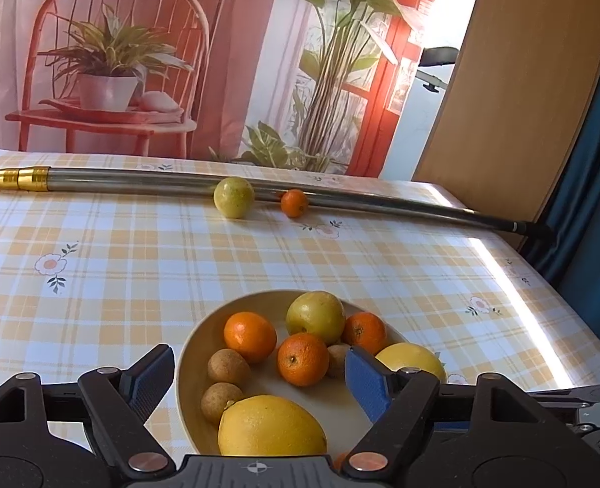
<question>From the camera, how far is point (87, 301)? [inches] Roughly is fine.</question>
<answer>11 in</answer>
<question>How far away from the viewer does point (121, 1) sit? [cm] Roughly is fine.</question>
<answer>59 cm</answer>
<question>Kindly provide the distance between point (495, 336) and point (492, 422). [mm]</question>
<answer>377 mm</answer>
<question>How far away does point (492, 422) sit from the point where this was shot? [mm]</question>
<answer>67 mm</answer>
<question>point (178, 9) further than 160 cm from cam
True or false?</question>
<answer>false</answer>
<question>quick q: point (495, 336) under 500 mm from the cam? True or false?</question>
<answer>true</answer>
